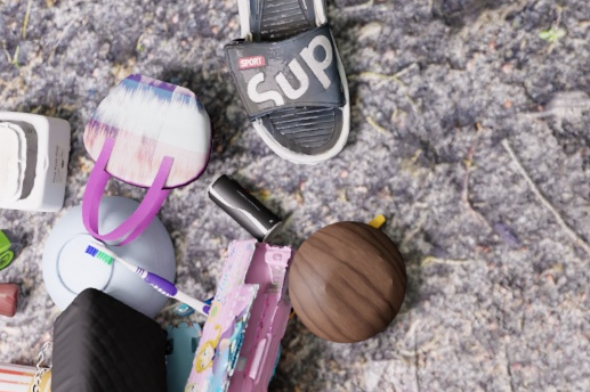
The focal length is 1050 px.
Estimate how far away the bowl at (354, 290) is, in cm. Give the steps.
Endpoints: (347, 221), (347, 343)
Physical size ≈ 11.7 cm
Size in pixels = 343 - 221 = 122 px
Distance = focal length × physical size / size in pixels = 1050 × 11.7 / 122 = 100.7 cm
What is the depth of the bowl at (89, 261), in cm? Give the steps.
Endpoints: (42, 256), (175, 256)
Physical size ≈ 14.2 cm
Size in pixels = 175 - 42 = 133 px
Distance = focal length × physical size / size in pixels = 1050 × 14.2 / 133 = 112.1 cm
